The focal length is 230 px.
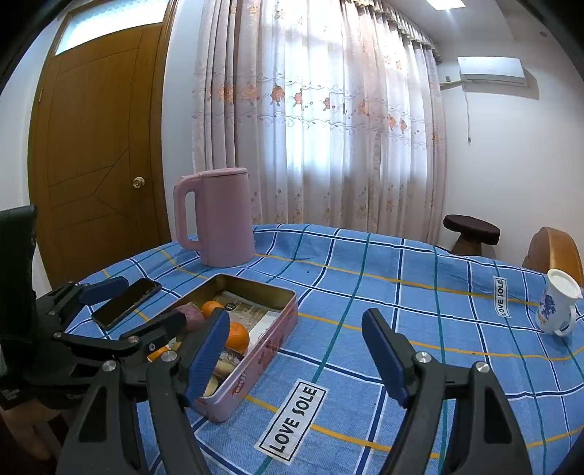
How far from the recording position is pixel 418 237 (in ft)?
6.483

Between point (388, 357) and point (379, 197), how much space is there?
5.524ft

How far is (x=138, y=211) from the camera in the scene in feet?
2.997

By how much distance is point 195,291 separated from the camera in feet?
1.047

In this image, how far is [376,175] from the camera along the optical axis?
1481 millimetres

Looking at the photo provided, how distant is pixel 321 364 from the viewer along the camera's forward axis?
0.794 feet

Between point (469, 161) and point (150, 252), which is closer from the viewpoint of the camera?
point (150, 252)

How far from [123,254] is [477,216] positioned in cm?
302.3

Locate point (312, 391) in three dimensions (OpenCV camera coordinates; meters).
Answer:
(0.019, 0.149, 0.205)

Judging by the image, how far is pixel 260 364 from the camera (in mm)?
225

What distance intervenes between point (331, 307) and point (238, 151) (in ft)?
3.135

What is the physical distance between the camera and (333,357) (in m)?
0.252

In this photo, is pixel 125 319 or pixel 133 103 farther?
pixel 133 103

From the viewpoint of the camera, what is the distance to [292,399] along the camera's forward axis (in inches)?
7.77

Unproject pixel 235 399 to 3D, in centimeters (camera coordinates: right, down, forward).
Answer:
(-5.8, 14.8, 18.3)

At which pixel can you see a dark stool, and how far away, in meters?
[471,225], 1.543 meters

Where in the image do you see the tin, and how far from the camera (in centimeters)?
[256,362], 21.5 centimeters

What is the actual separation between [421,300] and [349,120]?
4.417ft

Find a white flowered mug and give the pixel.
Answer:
[557,307]

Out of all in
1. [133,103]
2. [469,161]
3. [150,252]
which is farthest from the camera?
[469,161]
